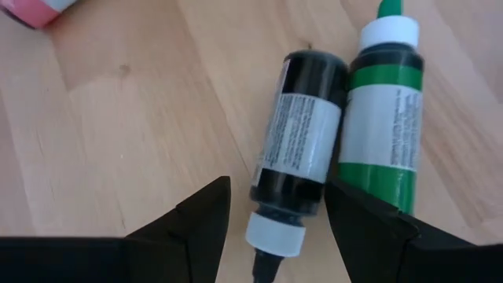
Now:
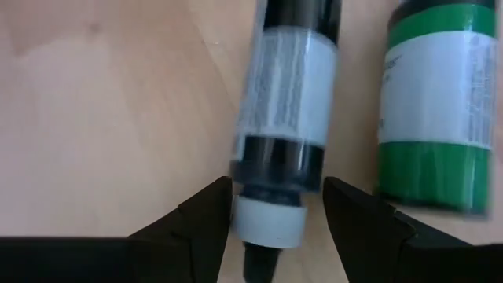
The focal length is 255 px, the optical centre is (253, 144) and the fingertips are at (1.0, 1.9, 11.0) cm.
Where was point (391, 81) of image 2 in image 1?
[346, 117]
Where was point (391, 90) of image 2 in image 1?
[346, 124]
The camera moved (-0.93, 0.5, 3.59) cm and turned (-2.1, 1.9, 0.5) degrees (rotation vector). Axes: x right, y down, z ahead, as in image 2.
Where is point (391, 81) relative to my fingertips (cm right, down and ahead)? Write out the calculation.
Same point in image 1: (346, 117)
Lens distortion: small
Corrected for the turn = (346, 117) rotated by (2.1, -1.9, -0.5) degrees = (337, 107)
Parallax in x = 337 - 391 = -54 px
Pixels from centre = 337 - 253 = 84 px
Depth = (focal length * move right - pixels from centre * move ahead) / parallax = (255 * (-0.93) - 84 * 3.59) / (-54) = (-237.15 - 301.56) / (-54) = -538.71 / (-54) = 10.0 cm
Right of the camera = (x - centre x) * depth / focal length = (391 - 253) * 10.0 / 255 = 5.4 cm
Down from the camera = (y - centre y) * depth / focal length = (81 - 144) * 10.0 / 255 = -2.5 cm
From the fingertips = (right, down, depth) - fingertips = (5.4, -2.5, 10.0) - (1.0, 1.9, 11.0) = (4.4, -4.4, -1.0) cm
If I closed now, would that point be between the fingertips? no
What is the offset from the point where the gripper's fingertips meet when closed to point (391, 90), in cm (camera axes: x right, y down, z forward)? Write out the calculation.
Same point in image 1: (346, 124)
Lens distortion: small
Corrected for the turn = (346, 124) rotated by (2.1, -1.9, -0.5) degrees = (337, 114)
Parallax in x = 337 - 391 = -54 px
Pixels from centre = 337 - 253 = 84 px
Depth = (focal length * move right - pixels from centre * move ahead) / parallax = (255 * (-0.93) - 84 * 3.59) / (-54) = (-237.15 - 301.56) / (-54) = -538.71 / (-54) = 10.0 cm
Right of the camera = (x - centre x) * depth / focal length = (391 - 253) * 10.0 / 255 = 5.4 cm
Down from the camera = (y - centre y) * depth / focal length = (90 - 144) * 10.0 / 255 = -2.1 cm
From the fingertips = (right, down, depth) - fingertips = (5.4, -2.1, 10.0) - (1.0, 1.9, 11.0) = (4.4, -4.0, -1.0) cm
If I closed now, would that point be between the fingertips? no
